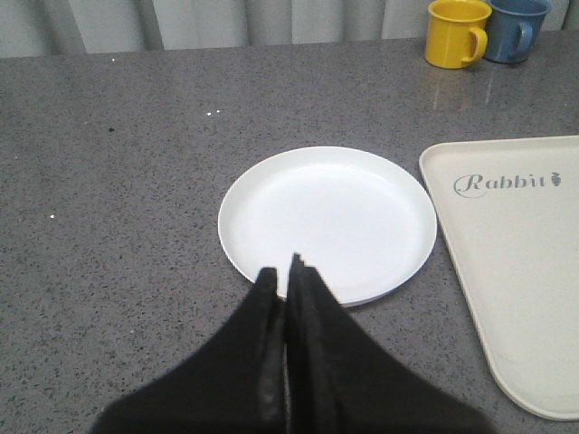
**which one closer to camera, the surface at (83, 108) or the surface at (103, 357)?
(A) the surface at (83, 108)
(B) the surface at (103, 357)**
B

**depth of the surface at (269, 101)
(A) 0.557 meters
(B) 0.398 meters**
A

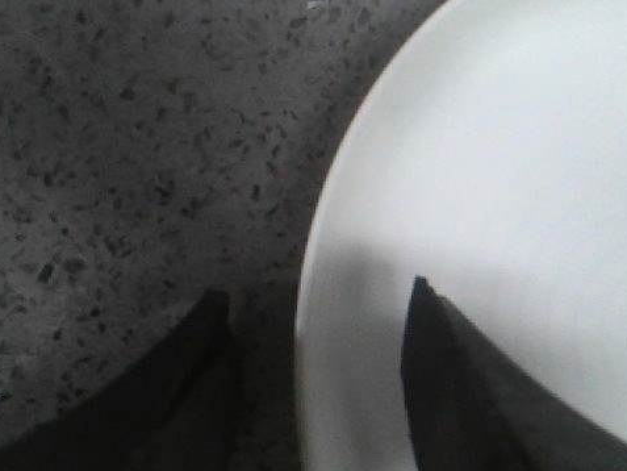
**which one closer to camera, the surface at (209, 376) or the surface at (205, 247)?
(A) the surface at (209, 376)
(B) the surface at (205, 247)**
A

**depth of the surface at (130, 95)
(A) 0.252 meters
(B) 0.479 meters
(C) 0.133 meters**
C

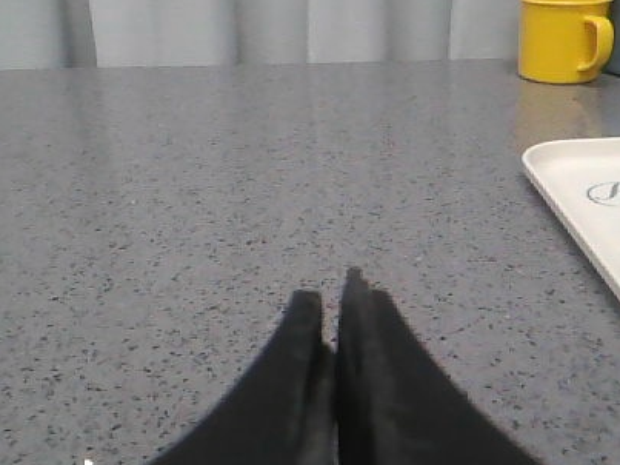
**which one closer to camera, the surface at (356, 391) or the surface at (539, 434)?
(A) the surface at (356, 391)
(B) the surface at (539, 434)**
A

**depth of the surface at (522, 413)
(A) 0.245 meters
(B) 0.069 meters
(C) 0.161 meters
(D) 0.105 meters**
A

